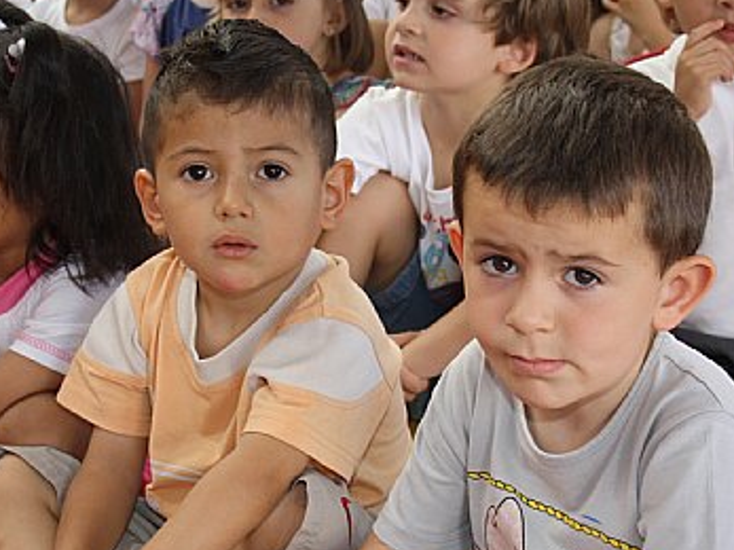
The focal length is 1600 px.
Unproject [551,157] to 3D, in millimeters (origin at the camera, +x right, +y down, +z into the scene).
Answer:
(144, -92, 1260)

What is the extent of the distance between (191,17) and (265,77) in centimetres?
174

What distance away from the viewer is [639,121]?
128 centimetres

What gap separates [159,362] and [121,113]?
0.39 m

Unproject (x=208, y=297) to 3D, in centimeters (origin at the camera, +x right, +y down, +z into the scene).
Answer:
(-17, 2, 170)

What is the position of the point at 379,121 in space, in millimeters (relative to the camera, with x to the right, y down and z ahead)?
(19, -228, 2384)

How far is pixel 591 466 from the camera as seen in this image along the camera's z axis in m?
1.32

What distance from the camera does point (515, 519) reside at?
138 centimetres

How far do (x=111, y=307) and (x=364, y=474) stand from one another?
0.33 meters

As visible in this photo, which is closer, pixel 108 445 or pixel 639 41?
pixel 108 445

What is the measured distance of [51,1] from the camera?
382 cm

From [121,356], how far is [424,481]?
440 millimetres

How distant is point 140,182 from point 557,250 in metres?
0.59

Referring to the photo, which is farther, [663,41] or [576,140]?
[663,41]

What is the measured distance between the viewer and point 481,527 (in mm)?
1413

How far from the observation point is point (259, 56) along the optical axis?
1.63 m

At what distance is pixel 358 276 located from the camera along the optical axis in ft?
7.68

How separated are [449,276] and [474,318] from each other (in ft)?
3.39

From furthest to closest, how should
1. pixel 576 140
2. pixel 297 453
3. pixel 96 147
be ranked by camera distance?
pixel 96 147 → pixel 297 453 → pixel 576 140

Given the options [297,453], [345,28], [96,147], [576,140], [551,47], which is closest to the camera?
[576,140]

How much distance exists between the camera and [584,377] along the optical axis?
1268mm

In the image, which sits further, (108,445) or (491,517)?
(108,445)

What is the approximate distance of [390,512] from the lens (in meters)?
1.45
